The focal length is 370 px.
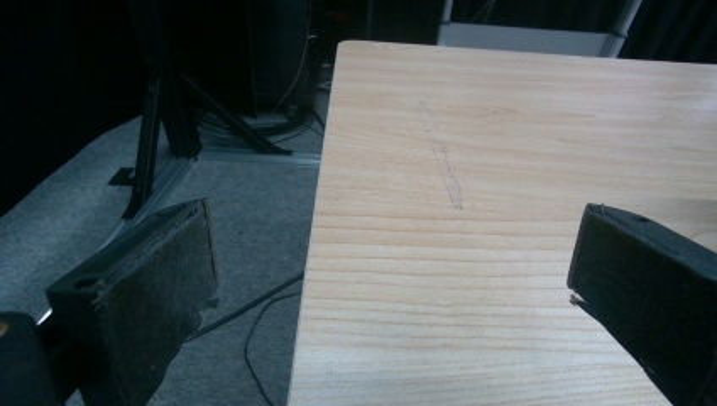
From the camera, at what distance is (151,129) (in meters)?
1.103

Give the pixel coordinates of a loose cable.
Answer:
[254,305]
